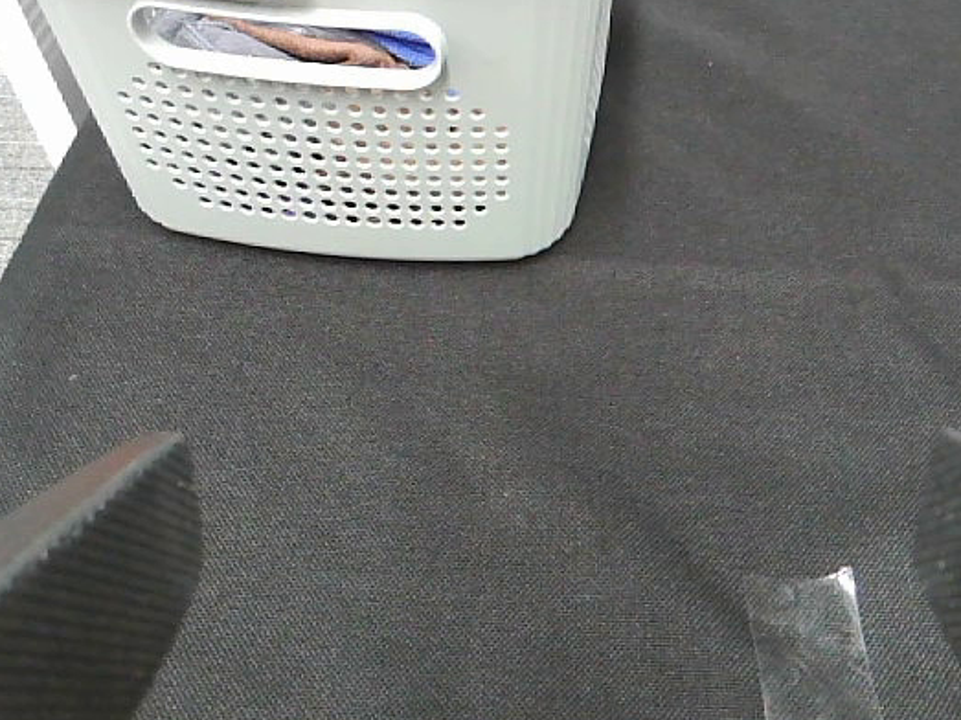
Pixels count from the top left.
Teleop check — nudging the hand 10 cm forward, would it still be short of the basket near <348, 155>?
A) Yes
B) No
A) Yes
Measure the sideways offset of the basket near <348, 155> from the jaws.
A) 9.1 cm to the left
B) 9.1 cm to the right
A) 9.1 cm to the left
